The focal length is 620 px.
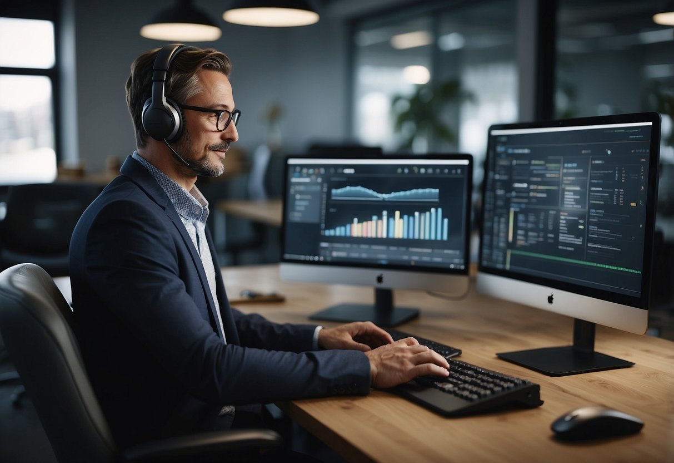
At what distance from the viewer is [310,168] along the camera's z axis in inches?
73.0

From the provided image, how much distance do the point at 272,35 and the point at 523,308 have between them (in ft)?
18.9

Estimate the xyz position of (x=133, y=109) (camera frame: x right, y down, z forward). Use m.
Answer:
(-0.47, -0.28, 1.43)

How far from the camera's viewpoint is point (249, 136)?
22.7ft

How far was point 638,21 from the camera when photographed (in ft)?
11.9

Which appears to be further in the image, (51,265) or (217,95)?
(51,265)

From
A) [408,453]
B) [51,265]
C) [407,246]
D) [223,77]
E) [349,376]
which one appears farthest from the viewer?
[51,265]

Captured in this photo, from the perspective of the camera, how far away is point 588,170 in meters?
1.35

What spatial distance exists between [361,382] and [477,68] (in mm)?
4293

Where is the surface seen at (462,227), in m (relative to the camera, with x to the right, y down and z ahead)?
(0.34, -0.01, 1.70)

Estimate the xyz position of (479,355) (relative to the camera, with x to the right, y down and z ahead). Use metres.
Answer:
(0.33, 0.29, 1.44)

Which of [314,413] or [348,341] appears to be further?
[348,341]

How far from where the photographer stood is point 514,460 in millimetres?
917

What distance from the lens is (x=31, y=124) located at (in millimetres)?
6004

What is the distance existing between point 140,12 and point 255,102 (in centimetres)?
149

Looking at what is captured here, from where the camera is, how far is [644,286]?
122 centimetres

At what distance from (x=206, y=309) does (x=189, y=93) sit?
0.47 metres

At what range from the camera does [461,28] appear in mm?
5215

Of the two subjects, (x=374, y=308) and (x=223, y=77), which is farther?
(x=374, y=308)

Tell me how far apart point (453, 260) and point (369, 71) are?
4.99m

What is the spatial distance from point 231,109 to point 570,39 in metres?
3.24

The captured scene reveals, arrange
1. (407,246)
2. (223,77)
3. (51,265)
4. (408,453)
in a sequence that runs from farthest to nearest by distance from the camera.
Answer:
(51,265), (407,246), (223,77), (408,453)

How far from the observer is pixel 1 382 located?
3.12 metres
